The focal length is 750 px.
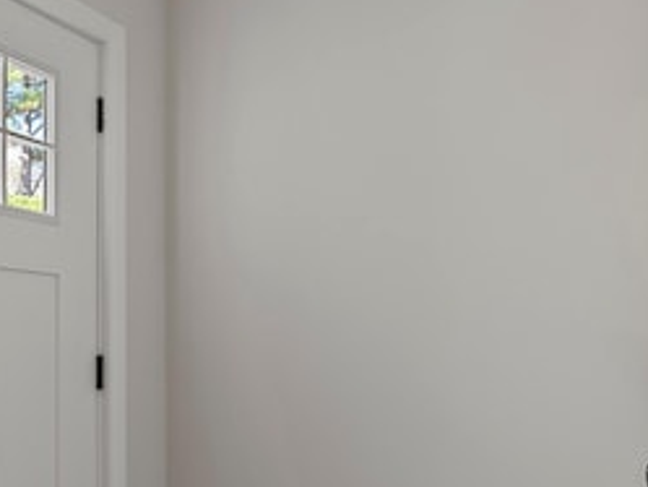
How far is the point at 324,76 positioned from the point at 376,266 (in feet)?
1.96

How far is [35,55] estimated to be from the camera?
2.10m

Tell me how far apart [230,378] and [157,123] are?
2.93ft

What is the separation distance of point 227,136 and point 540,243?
1.04 meters

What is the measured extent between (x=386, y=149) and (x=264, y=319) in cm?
62

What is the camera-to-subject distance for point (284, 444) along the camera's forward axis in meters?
2.27

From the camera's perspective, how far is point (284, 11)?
2.46 m

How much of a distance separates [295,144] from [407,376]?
0.78m

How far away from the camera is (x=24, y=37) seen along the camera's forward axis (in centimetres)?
207

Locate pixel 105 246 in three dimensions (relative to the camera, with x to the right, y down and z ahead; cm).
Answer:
(-68, 1, 228)

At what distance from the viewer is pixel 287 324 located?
91.2 inches

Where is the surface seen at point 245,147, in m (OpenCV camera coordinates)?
(-0.26, -0.30, 2.46)

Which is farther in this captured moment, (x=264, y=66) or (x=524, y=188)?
(x=264, y=66)

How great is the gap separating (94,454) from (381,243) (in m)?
1.07

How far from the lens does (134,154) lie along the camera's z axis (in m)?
2.44

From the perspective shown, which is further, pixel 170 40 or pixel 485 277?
pixel 170 40

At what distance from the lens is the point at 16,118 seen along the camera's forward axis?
2048 millimetres

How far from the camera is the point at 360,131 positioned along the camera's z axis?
230 cm

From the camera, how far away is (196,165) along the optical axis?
2.54m

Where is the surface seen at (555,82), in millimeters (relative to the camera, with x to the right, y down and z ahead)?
(576, -394, 2090)
